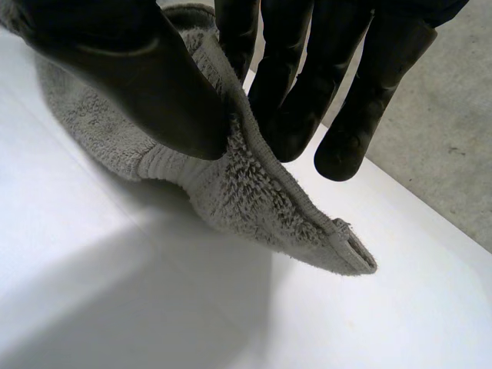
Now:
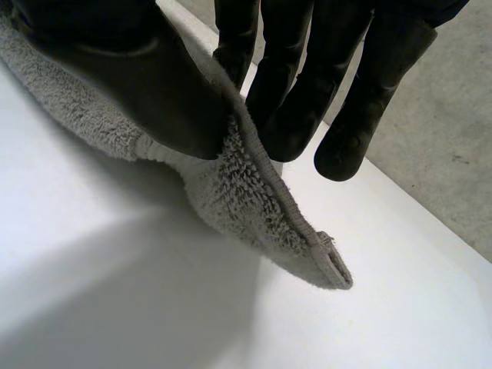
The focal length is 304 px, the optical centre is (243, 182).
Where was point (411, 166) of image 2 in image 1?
[408, 160]
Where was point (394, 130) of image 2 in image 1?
[389, 124]
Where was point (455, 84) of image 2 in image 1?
[447, 76]
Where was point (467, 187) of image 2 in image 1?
[465, 178]
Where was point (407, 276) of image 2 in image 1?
[409, 272]
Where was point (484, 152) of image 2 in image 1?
[480, 143]
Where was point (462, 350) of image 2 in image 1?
[468, 346]
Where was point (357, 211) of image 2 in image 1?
[355, 207]
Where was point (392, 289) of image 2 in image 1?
[394, 286]
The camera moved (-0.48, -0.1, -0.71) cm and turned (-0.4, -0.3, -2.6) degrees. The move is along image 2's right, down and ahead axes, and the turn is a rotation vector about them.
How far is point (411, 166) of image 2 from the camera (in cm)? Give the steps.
Match in image 1: (408, 160)
Lens distortion: small
With the camera's turn undone = (408, 160) rotated by (0.4, 0.3, 2.6) degrees = (411, 165)
Shift in y = 165 - 166 = -1 px, too small to triangulate
Estimated depth: about 59.5 cm
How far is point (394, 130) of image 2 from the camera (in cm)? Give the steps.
Match in image 1: (389, 124)
Lens distortion: small
With the camera's turn undone = (389, 124) rotated by (0.4, 0.3, 2.6) degrees = (394, 128)
Shift in y = 128 - 130 = -2 px, too small to triangulate
Estimated depth: about 59.6 cm
